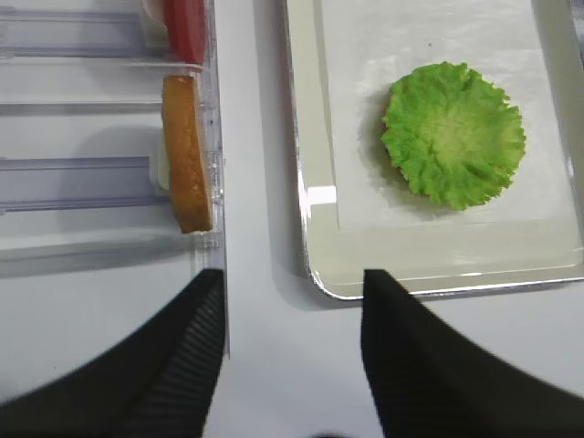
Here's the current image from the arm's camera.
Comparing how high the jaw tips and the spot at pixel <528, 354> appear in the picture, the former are higher.
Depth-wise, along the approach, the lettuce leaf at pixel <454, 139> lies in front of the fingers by 0.235 m.
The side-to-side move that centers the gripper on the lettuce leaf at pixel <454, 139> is 0.126 m to the right.
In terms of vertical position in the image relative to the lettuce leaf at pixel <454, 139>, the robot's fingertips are further down.
